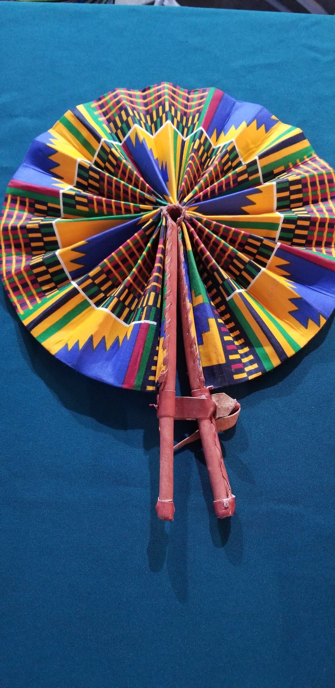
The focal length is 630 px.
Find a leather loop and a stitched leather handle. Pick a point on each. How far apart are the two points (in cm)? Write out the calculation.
Leather loop: pixel (184, 406), depth ~ 51.2 cm
Stitched leather handle: pixel (168, 380), depth ~ 50.5 cm
Difference in the image plane ~ 2.6 cm
Depth difference = 51.2 - 50.5 = 0.7 cm
Straight-line distance = sqrt(difference in the image plane**2 + depth difference**2) = sqrt(2.6**2 + 0.7**2) = 2.7 cm
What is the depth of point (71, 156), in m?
0.607
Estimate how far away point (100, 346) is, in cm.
55.0
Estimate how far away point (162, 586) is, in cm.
50.3
